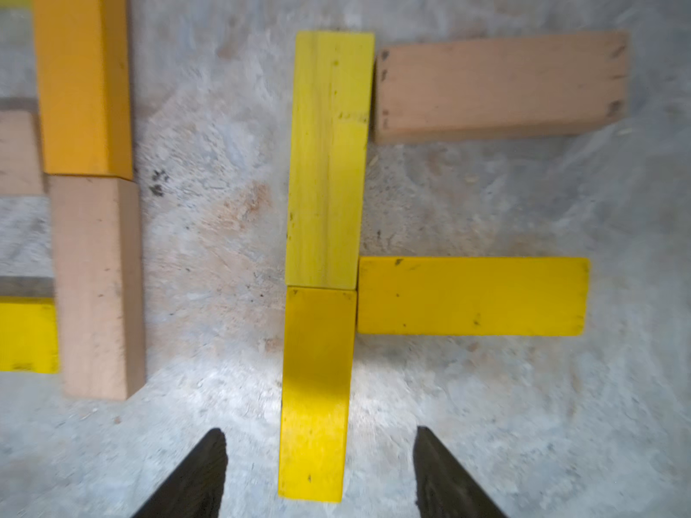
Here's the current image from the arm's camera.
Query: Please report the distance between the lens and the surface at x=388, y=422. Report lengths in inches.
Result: roughly 5.6 in
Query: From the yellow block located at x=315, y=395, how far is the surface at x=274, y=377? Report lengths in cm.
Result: roughly 2.6 cm
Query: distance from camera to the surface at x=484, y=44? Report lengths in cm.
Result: roughly 11.9 cm
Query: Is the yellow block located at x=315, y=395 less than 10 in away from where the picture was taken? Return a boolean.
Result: true
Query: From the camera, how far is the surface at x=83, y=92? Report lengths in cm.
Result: roughly 10.6 cm
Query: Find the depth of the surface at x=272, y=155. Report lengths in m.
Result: roughly 0.130 m
